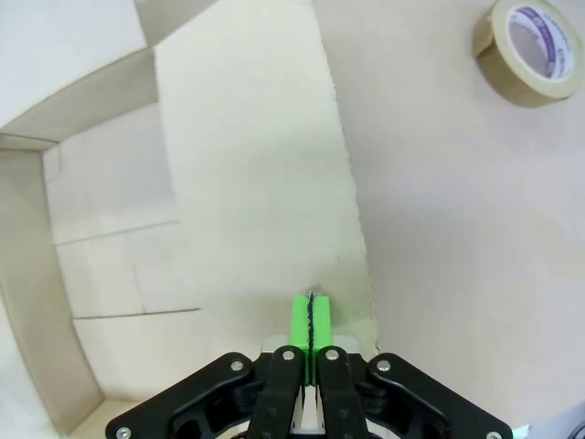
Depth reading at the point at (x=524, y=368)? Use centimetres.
about 29.0 cm
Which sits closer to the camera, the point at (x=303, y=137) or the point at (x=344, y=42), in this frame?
the point at (x=303, y=137)
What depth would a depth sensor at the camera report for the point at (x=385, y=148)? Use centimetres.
about 28.6 cm
